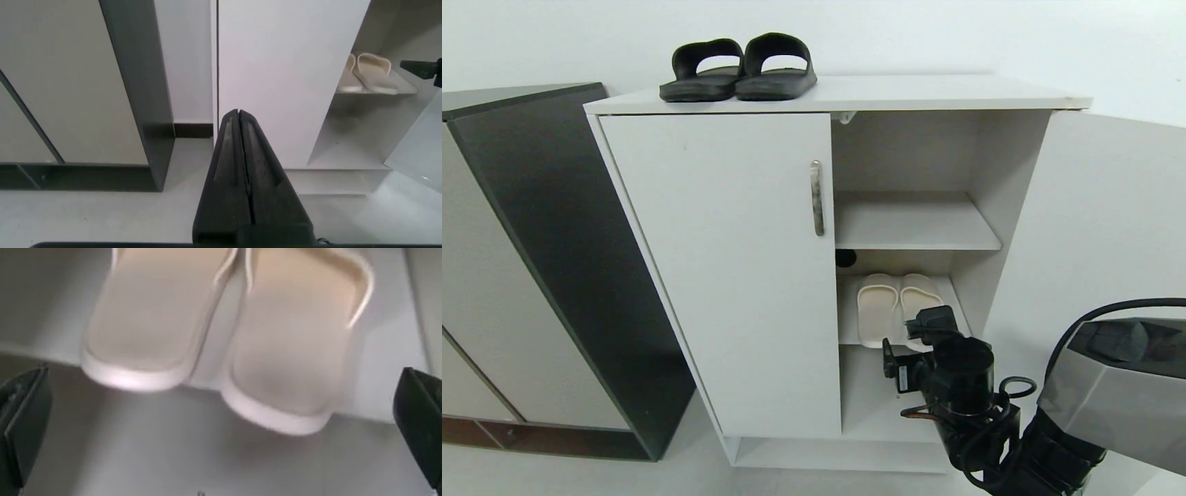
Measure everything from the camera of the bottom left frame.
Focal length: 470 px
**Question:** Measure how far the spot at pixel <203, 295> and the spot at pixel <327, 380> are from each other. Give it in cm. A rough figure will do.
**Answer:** 10

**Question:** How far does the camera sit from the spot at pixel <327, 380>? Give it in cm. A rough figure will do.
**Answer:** 29

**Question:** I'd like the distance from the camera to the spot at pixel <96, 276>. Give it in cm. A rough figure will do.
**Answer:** 33

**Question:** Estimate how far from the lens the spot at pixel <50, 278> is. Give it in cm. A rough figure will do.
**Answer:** 32

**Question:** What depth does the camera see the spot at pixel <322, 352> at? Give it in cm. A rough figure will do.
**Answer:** 30

